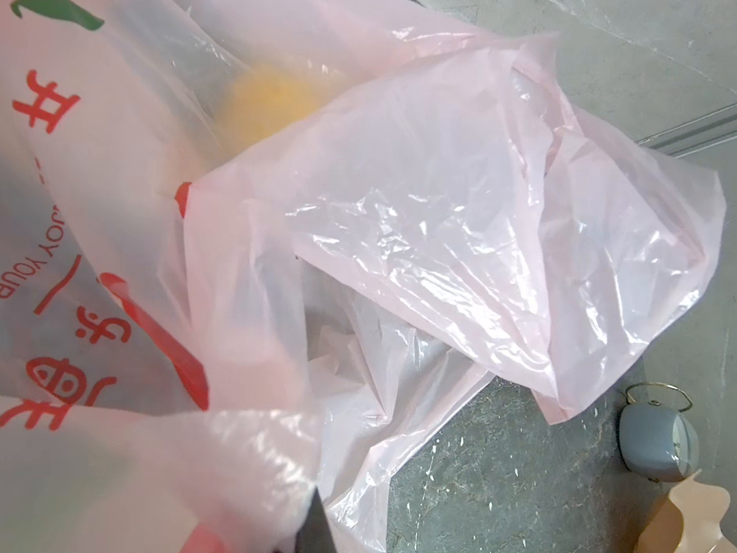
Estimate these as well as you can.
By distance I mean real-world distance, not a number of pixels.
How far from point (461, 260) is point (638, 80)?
~64.3 centimeters
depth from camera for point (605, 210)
~15.5 centimeters
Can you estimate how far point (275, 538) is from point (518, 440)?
~39.8 centimeters
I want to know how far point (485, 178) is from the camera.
~14.0 centimeters
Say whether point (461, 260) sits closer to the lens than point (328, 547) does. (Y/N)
N
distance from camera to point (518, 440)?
~41.5 centimeters
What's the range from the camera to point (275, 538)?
~6.6 centimeters
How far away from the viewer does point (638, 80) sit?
~63.0 centimeters
